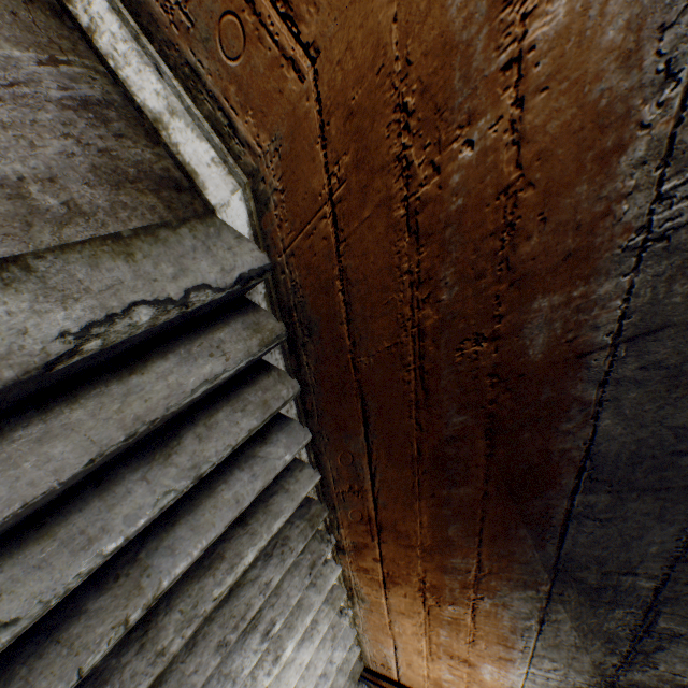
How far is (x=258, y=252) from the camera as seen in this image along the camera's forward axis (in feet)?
4.46

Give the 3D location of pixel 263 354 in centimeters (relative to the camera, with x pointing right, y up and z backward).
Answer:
(-34, -4, -146)

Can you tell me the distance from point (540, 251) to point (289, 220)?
813 millimetres

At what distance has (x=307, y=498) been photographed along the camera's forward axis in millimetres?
2041

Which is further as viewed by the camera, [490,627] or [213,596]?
[490,627]

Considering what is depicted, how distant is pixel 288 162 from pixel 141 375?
841mm

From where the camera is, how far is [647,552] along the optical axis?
105 centimetres

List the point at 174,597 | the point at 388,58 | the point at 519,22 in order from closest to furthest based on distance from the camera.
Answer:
the point at 519,22 < the point at 388,58 < the point at 174,597

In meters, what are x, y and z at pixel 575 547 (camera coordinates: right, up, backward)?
(0.81, -0.71, -1.20)

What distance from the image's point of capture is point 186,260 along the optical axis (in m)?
1.16

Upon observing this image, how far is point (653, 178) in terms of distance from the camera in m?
0.68

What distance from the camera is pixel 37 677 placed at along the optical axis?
0.98 m

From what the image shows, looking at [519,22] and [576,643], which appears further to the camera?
[576,643]

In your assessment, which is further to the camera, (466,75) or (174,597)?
(174,597)

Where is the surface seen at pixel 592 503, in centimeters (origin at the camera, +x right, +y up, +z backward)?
(78, -50, -108)

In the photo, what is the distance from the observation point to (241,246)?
4.32 feet

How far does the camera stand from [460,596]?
1.74m

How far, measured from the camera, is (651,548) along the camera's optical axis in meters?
1.04

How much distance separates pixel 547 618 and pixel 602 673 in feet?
0.95

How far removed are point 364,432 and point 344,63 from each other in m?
1.32

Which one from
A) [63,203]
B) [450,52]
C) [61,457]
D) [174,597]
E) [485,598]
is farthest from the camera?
[485,598]

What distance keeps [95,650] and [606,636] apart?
1.80 metres

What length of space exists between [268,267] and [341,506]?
143cm
